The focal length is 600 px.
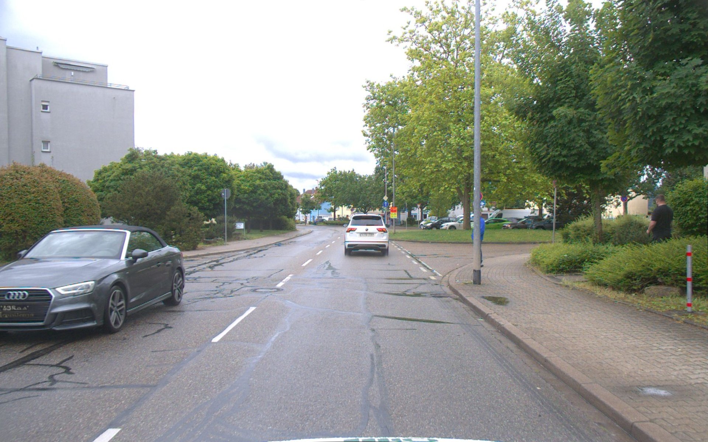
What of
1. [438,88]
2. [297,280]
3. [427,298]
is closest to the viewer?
[427,298]

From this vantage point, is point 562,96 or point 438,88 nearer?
point 562,96

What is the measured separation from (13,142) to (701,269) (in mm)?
44939

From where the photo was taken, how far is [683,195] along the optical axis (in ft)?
48.8

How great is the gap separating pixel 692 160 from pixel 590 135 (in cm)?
593

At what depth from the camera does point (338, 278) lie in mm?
15121

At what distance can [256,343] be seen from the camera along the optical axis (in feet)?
23.8

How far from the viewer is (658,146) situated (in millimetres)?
10289

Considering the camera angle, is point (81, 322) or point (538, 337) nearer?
point (538, 337)

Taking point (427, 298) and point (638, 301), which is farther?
point (427, 298)

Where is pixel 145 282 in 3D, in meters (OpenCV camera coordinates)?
(-3.19, 0.93, 8.86)

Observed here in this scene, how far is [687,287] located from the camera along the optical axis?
1022 centimetres

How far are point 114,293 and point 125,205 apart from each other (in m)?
20.8

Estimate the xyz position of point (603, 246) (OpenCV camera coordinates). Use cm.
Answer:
(609, 69, 1485)

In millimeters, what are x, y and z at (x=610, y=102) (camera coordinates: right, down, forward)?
(4694, -2043, 11145)

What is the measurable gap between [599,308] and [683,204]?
7.41 m

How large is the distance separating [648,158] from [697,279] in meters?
3.13

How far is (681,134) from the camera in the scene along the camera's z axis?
975cm

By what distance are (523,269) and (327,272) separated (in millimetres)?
5396

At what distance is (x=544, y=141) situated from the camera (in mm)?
17660

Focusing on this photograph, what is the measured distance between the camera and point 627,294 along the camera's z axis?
10.5 meters

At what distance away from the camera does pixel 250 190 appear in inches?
1930

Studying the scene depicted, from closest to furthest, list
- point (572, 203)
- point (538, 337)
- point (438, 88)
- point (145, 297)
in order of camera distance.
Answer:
point (538, 337) → point (145, 297) → point (438, 88) → point (572, 203)
